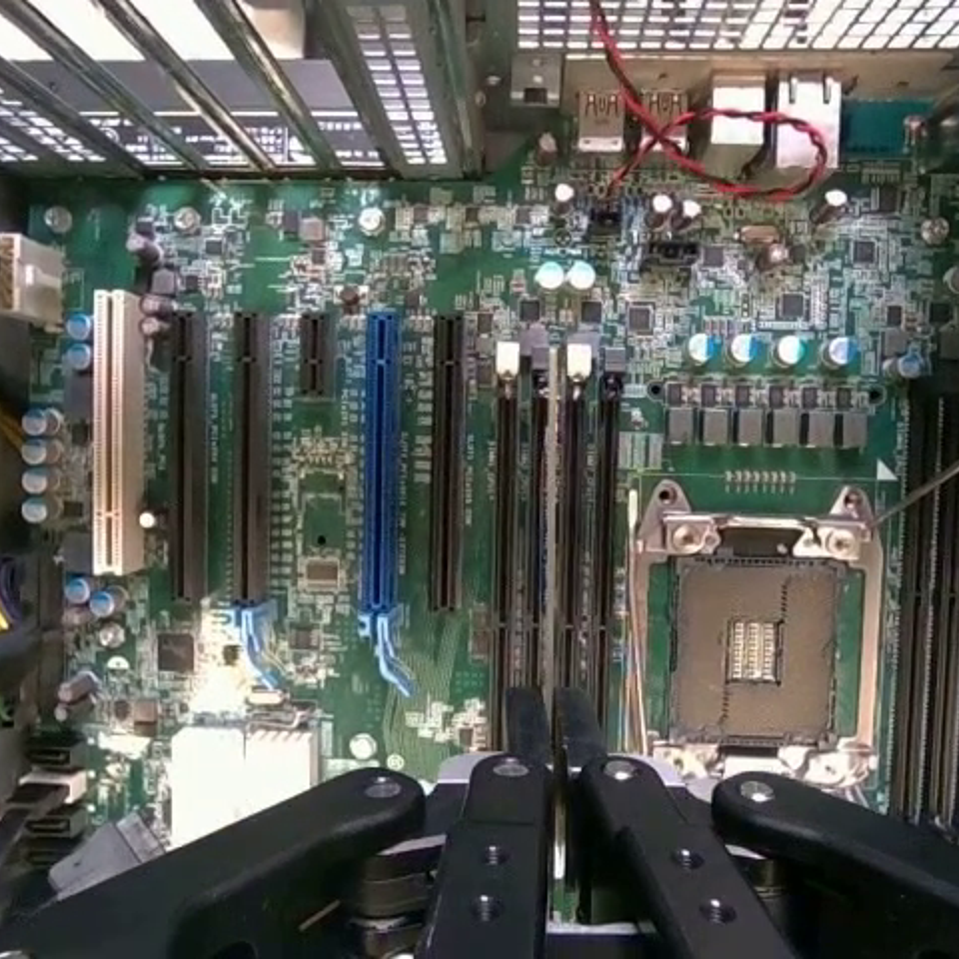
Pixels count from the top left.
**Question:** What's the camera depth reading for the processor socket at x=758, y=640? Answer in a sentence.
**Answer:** Along the camera's viewing axis, the processor socket at x=758, y=640 is 24.1 centimetres out.

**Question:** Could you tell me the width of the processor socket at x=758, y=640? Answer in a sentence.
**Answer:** The real width of the processor socket at x=758, y=640 is roughly 4.8 centimetres.

